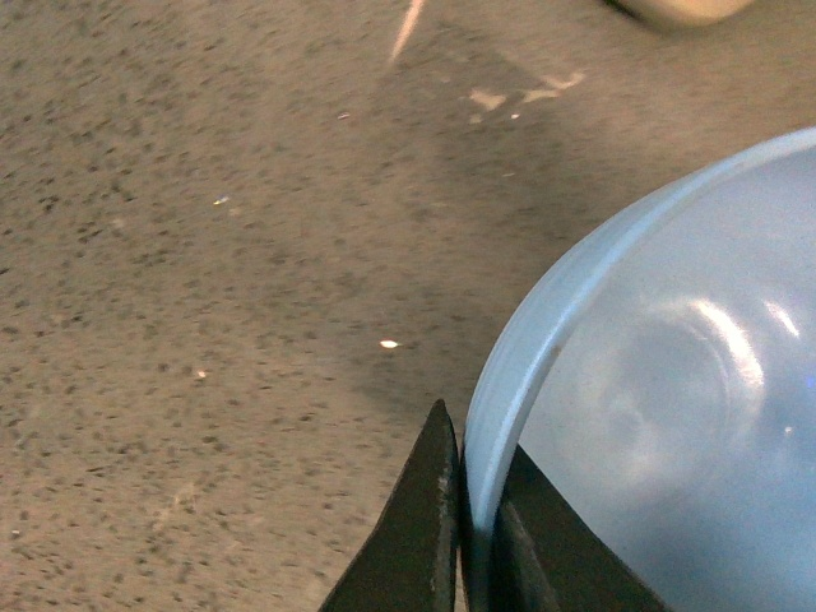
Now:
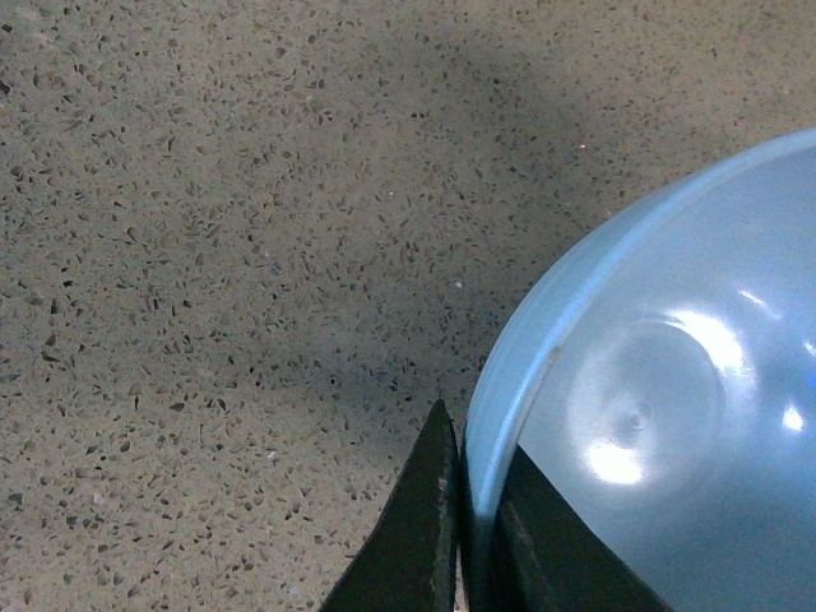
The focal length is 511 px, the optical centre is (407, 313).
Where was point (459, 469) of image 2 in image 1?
on the gripper
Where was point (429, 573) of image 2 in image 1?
on the gripper
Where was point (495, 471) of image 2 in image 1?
on the gripper
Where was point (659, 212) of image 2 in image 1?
on the gripper
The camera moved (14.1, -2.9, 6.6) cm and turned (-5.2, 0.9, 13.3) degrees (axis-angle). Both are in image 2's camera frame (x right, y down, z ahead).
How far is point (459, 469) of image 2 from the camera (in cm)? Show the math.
Match in image 1: it moves with the camera, so can't triangulate
Depth by eye ≈ 8.1 cm
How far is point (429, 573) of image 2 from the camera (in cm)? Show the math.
Match in image 1: it moves with the camera, so can't triangulate
Depth by eye ≈ 6.0 cm
